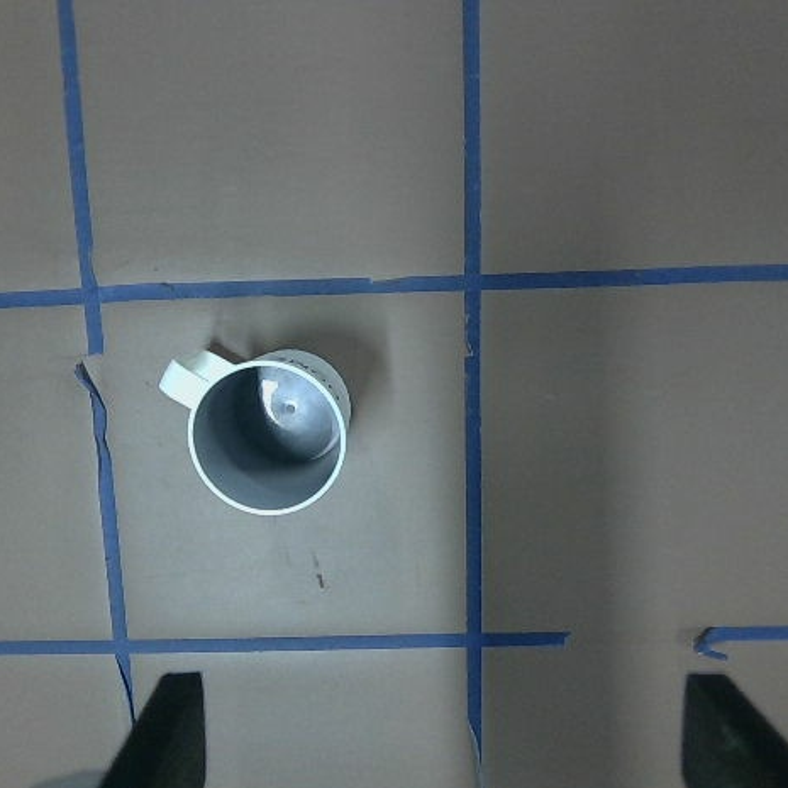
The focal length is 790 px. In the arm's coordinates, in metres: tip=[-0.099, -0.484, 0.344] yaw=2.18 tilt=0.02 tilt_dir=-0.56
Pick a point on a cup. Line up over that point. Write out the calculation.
Cup: at (268, 438)
Spot straight below the gripper: (410, 433)
Offset right in the image ≈ -0.092 m
Offset up in the image ≈ -0.002 m
Image right, in the arm's axes = (cos(yaw), sin(yaw)) = (cos(2.18), sin(2.18)) = (-0.572, 0.820)
Image up, in the arm's axes = (-sin(yaw), cos(yaw)) = (-0.820, -0.572)
Move = offset right × image right + offset up × image up = -0.092 × (-0.572, 0.820) + (-0.002) × (-0.820, -0.572) = (0.054, -0.074) m
Goal = tip + move = (-0.099, -0.484) + (0.054, -0.074) = (-0.045, -0.558) m
Length of the move = √(0.054² + (-0.074)²) = 0.092 m
Lined up before moving (within 0.02 m)? 0.092 ≥ 0.02, so no
